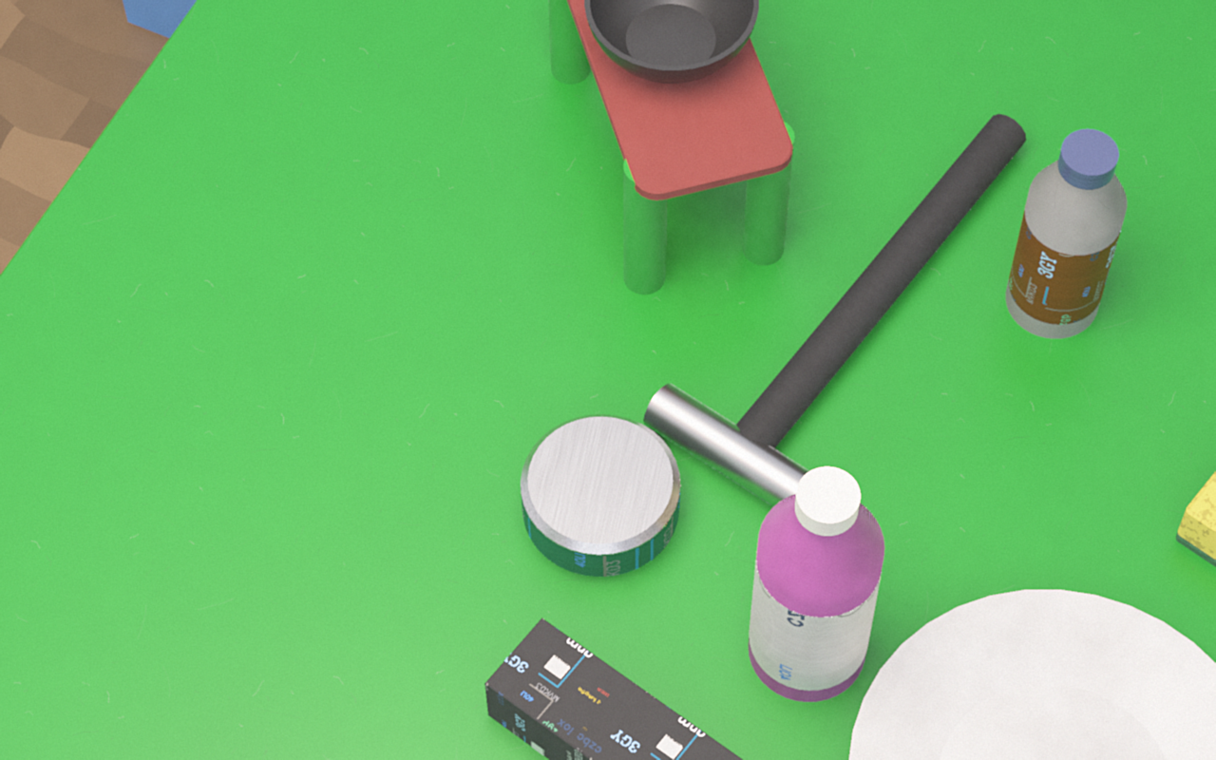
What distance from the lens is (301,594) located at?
139.6cm

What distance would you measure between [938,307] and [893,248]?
43 millimetres

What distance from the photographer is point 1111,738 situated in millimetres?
1346

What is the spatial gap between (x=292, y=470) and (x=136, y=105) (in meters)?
0.272

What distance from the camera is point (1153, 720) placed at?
1.349m

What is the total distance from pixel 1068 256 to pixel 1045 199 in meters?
0.036

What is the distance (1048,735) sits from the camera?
134.7cm

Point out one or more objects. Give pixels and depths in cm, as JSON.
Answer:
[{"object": "bowl", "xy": [672, 35], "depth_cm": 144.5}]

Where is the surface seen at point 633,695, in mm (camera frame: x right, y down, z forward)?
(13, 159, 1319)

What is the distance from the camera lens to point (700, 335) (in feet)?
4.849

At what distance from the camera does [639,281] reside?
1481 mm

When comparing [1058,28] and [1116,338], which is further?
[1058,28]

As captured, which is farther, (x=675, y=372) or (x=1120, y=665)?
(x=675, y=372)

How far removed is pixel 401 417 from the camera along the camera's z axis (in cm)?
145.2

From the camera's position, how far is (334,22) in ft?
5.234

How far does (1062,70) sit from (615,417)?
0.376m

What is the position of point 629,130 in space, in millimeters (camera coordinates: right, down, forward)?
(12, -135, 1417)
